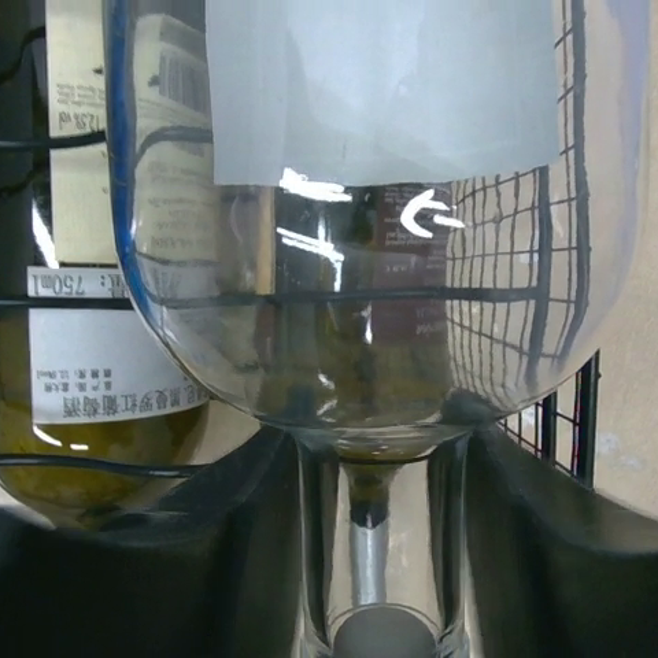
### Depth estimate for the bottle @ (x=84, y=394), please.
approx. 17.1 centimeters

### Tell me whether the bottle @ (x=84, y=394) is left or right of the end effector.
left

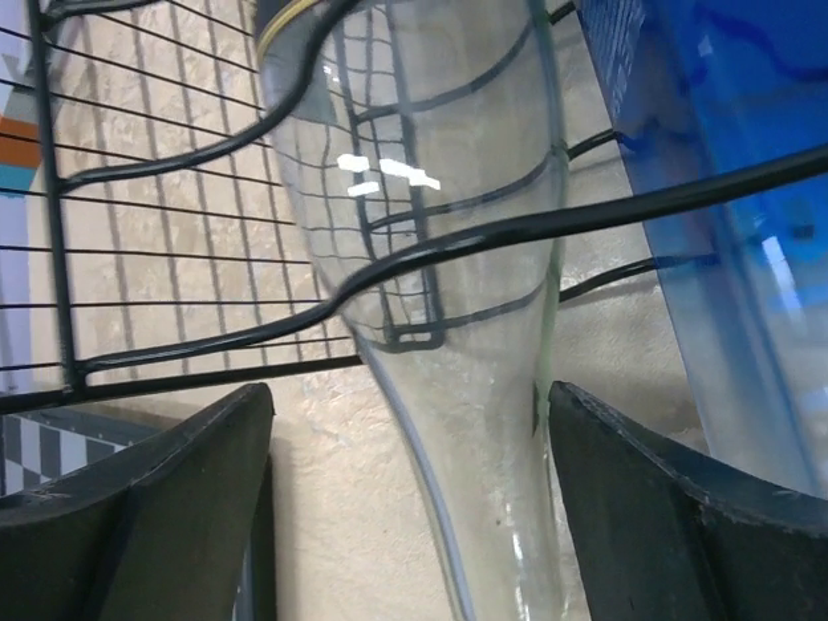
### Depth estimate for the blue bottle, please.
approx. 14.2 centimeters

### Tell me whether the blue bottle is left or right of the end effector.
right

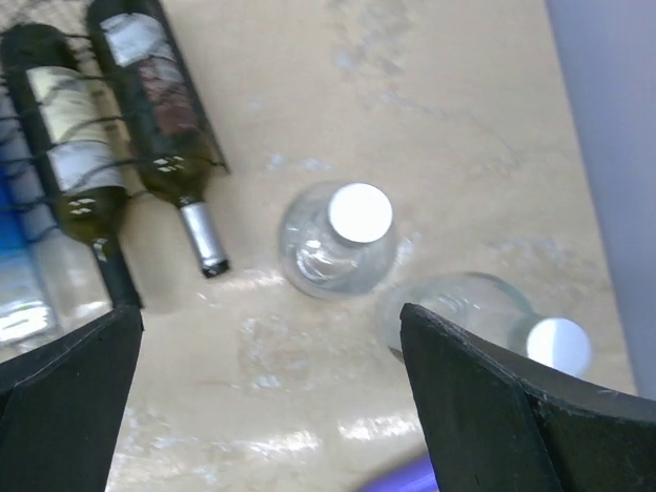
### Depth estimate for the wine bottle @ (x=81, y=181), please.
approx. 40.6 centimeters

### Tell me whether the wine bottle @ (x=81, y=181) is left or right of the end effector.
left

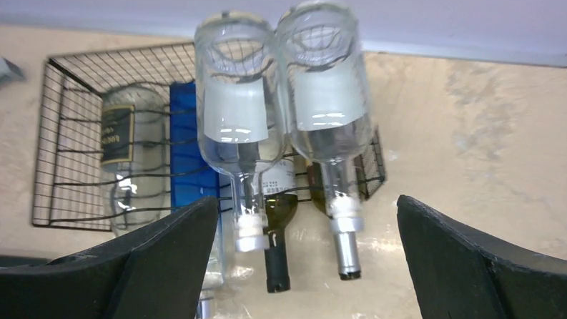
### Depth estimate for the bottle @ (x=133, y=148), please.
approx. 39.7 centimeters

### Tell me whether the bottle @ (x=133, y=148) is left or right of the end effector.
left

